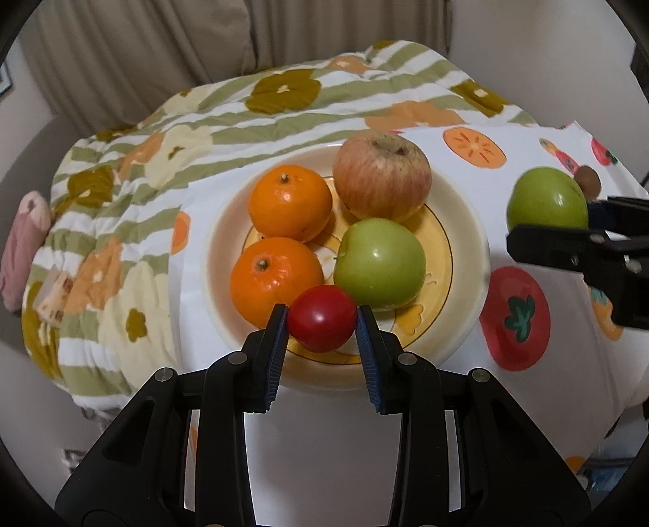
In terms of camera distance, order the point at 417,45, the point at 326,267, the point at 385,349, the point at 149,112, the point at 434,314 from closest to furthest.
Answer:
the point at 385,349 < the point at 434,314 < the point at 326,267 < the point at 417,45 < the point at 149,112

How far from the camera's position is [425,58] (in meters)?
0.731

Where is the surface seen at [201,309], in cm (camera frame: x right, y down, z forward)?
(-9.5, 4.8, 17.6)

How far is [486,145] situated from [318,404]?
329 mm

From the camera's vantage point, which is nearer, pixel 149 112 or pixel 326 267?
pixel 326 267

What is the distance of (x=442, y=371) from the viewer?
73 mm

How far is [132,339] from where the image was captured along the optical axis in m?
0.366

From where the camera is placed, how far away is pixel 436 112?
576 mm

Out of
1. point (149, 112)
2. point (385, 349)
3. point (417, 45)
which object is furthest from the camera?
point (149, 112)

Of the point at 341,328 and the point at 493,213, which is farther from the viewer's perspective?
the point at 493,213

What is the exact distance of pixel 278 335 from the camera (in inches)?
3.67

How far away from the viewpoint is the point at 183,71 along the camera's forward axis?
31.53 inches

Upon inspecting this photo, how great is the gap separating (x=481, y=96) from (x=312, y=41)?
2.649 ft

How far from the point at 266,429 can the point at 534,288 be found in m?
0.231

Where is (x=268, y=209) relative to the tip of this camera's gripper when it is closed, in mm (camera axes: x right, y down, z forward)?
(-36, -60, 30)

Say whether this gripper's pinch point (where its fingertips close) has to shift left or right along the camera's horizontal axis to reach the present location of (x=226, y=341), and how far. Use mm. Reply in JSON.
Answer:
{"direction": "left", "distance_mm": 56}

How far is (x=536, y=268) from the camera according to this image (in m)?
0.159

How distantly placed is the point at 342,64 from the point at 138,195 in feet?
2.909

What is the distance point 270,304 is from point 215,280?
0.177 ft

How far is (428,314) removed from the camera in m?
0.152

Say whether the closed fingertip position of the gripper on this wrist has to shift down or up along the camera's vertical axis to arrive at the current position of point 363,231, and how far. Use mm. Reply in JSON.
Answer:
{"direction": "up", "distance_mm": 44}

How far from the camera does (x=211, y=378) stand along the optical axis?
6.4 centimetres

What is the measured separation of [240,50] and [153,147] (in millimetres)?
531

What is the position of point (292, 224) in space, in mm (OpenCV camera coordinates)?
(-20, -15, 162)

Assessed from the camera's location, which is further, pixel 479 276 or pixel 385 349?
pixel 479 276

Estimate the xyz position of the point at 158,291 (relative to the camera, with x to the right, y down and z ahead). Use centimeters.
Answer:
(-33.4, 8.8, 42.3)

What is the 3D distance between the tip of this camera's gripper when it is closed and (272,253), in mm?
43
